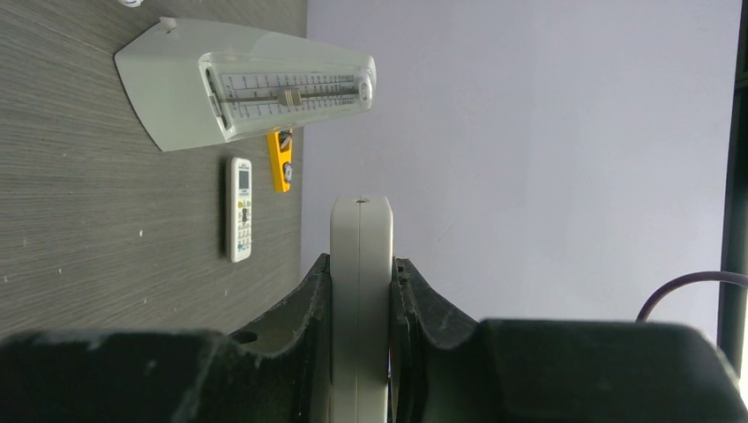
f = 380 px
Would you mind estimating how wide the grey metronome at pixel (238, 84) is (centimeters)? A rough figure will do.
10 cm
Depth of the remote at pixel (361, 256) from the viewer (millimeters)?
114 mm
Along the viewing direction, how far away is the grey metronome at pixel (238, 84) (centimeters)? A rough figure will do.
32 cm
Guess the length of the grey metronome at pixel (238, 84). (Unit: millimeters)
202 mm
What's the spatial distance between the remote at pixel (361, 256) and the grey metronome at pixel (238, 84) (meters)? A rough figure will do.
0.27 m
